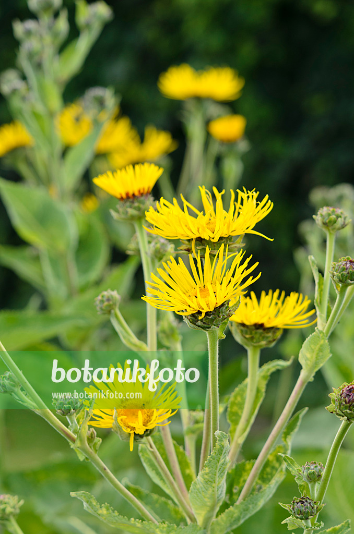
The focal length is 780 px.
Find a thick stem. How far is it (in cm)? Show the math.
Location: (147, 279)
Edges: (140, 220), (154, 349)
Size in pixels = sqrt((154 - 140)**2 + (349 - 220)**2) = 130 px
Real size ~ 7.7 cm
Depth = focal length * real size / size in pixels = 780 * 7.7 / 130 = 46.2 cm
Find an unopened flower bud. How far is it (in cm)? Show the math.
Location: (331, 219)
Edges: (313, 216), (350, 221)
Size in pixels = sqrt((350 - 313)**2 + (221 - 216)**2) = 37 px
Real size ~ 2.1 cm
Depth = focal length * real size / size in pixels = 780 * 2.1 / 37 = 44.3 cm
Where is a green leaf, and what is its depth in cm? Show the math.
Location: (211, 483)
Edges: (200, 524), (223, 433)
Size in pixels = sqrt((223 - 200)**2 + (524 - 433)**2) = 94 px
Real size ~ 4.8 cm
Depth = focal length * real size / size in pixels = 780 * 4.8 / 94 = 39.8 cm
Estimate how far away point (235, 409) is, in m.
0.47
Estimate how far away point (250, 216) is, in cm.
40.6
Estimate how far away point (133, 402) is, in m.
0.41
